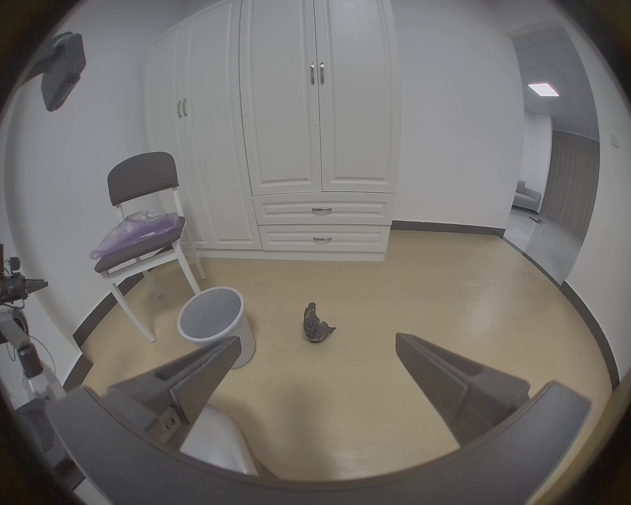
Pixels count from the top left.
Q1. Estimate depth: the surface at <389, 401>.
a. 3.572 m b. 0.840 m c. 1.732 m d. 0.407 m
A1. d. 0.407 m

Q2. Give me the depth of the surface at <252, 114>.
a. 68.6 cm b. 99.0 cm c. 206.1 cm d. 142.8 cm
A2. a. 68.6 cm

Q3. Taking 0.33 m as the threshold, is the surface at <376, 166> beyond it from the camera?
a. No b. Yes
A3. b. Yes

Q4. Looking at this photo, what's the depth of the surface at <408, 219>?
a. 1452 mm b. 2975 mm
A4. a. 1452 mm

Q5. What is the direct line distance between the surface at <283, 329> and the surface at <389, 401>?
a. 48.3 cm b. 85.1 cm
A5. a. 48.3 cm

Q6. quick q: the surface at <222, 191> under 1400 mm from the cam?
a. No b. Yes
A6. b. Yes

